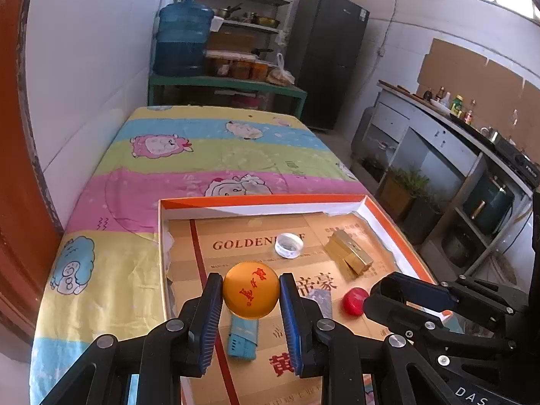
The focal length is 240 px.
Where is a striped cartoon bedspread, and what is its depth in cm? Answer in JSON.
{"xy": [168, 152], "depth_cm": 38.4}
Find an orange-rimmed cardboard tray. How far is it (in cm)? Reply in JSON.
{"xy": [209, 235], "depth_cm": 25.8}
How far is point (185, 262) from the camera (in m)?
0.222
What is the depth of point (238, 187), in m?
0.335
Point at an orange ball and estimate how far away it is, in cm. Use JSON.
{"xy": [251, 287], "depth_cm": 11.2}
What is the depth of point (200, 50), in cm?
90.4
